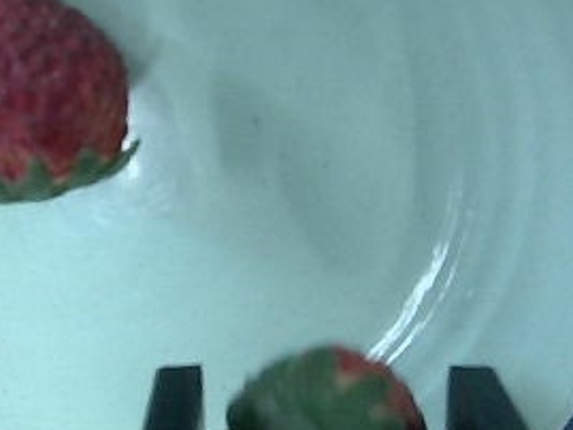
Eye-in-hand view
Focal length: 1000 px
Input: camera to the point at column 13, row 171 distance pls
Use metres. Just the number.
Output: 0.160
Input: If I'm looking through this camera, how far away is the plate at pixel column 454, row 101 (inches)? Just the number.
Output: 6.7
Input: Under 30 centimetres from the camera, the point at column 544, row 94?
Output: Yes.
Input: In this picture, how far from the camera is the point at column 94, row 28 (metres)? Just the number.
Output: 0.164
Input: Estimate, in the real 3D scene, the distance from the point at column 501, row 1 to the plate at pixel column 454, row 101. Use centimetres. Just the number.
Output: 2.1
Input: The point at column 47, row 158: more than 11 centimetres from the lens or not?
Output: Yes.
